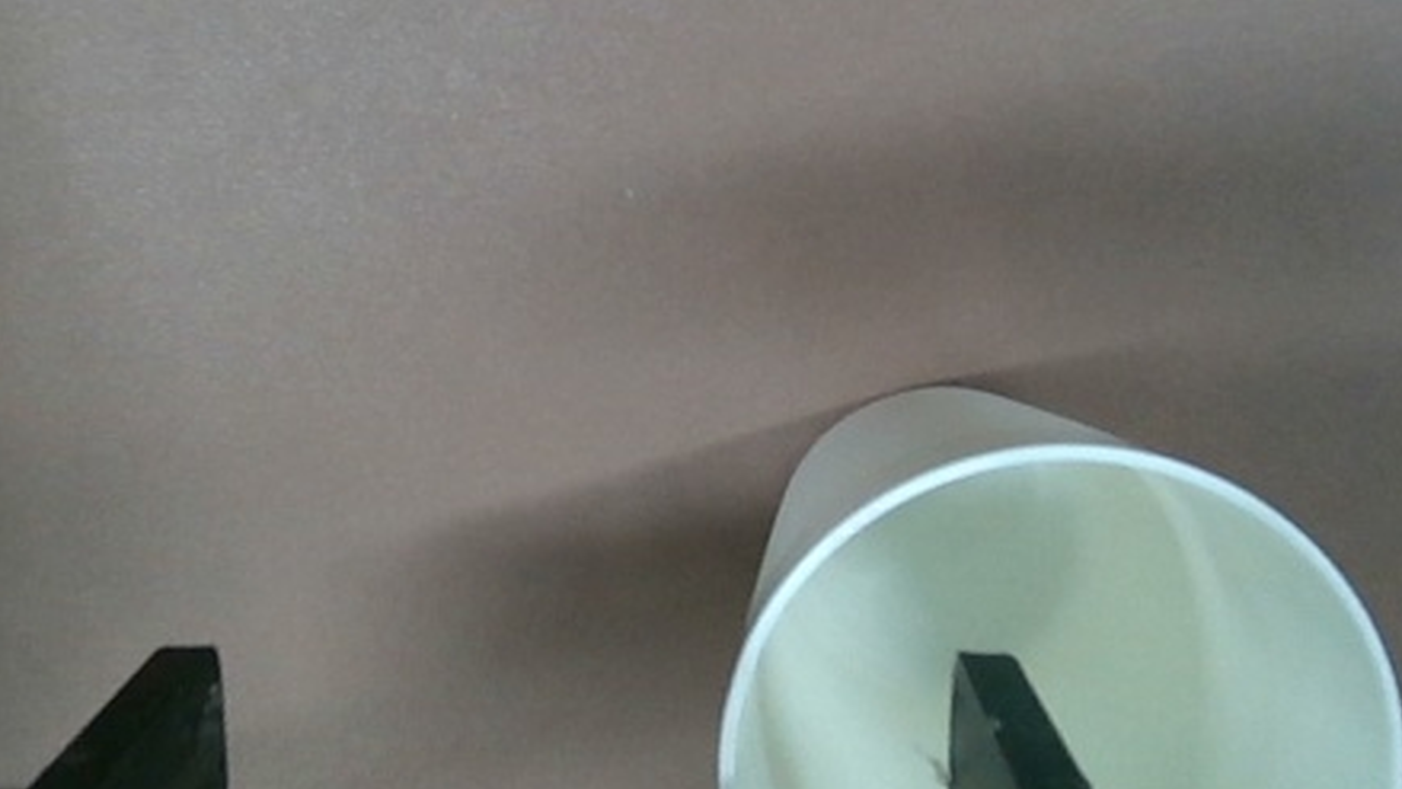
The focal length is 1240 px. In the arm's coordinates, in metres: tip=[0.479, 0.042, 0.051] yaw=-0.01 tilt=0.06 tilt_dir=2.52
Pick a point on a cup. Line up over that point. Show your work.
Cup: at (1211, 672)
Spot straight below the gripper: (625, 576)
Error right in the image ≈ 0.091 m
Error up in the image ≈ -0.003 m
Image right, in the arm's axes = (cos(yaw), sin(yaw)) = (cos(-0.01), sin(-0.01)) = (1.000, -0.010)
Image up, in the arm's axes = (-sin(yaw), cos(yaw)) = (0.010, 1.000)
Move = error right × image right + error up × image up = 0.091 × (1.000, -0.010) + (-0.003) × (0.010, 1.000) = (0.091, -0.004) m
New position = tip + move = (0.479, 0.042) + (0.091, -0.004) = (0.570, 0.038) m
Length of the move = √(0.091² + (-0.004)²) = 0.091 m
Lined up before moving (within 0.02 m)? 0.091 ≥ 0.02, so no
